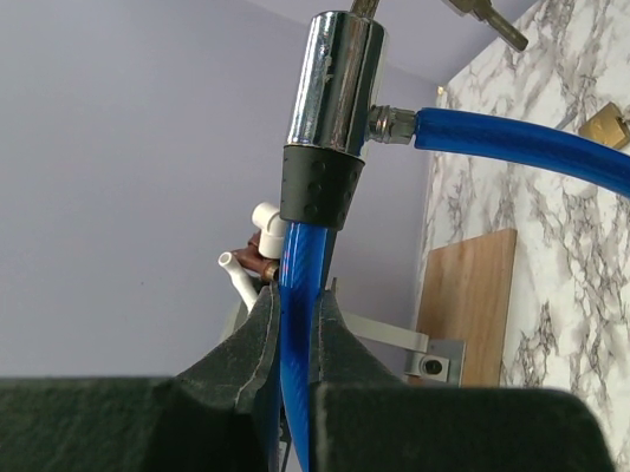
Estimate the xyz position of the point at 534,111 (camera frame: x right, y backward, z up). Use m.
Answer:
(0.350, -0.730, 0.198)

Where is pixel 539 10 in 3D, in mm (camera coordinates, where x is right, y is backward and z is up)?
(392, -801, 395)

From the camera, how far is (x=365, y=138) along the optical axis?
13.5cm

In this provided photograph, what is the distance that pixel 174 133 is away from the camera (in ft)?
2.762

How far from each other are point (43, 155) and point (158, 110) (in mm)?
206

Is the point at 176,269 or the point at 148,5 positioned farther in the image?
the point at 148,5

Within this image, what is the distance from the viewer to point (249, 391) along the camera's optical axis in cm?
7.0

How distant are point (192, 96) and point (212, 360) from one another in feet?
2.819

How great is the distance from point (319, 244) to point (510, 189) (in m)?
0.675

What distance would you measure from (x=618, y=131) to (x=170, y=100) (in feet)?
2.337

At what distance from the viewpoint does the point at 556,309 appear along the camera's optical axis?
0.573 m

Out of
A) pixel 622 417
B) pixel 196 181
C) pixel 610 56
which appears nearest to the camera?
pixel 622 417

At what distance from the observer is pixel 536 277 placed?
2.043 feet

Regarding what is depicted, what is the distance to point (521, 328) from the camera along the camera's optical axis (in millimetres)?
618

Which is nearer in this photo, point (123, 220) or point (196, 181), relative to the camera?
point (123, 220)

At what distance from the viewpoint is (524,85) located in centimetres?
77.8

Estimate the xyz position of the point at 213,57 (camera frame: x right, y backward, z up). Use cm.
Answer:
(-19.8, -90.9, 34.9)

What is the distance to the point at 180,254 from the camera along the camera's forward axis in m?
0.789

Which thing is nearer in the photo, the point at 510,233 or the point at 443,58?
the point at 510,233

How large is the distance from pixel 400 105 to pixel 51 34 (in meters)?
0.699

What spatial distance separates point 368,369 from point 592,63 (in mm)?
726

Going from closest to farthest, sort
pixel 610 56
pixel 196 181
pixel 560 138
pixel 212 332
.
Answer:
pixel 560 138 < pixel 610 56 < pixel 212 332 < pixel 196 181

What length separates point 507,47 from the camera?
33.89 inches
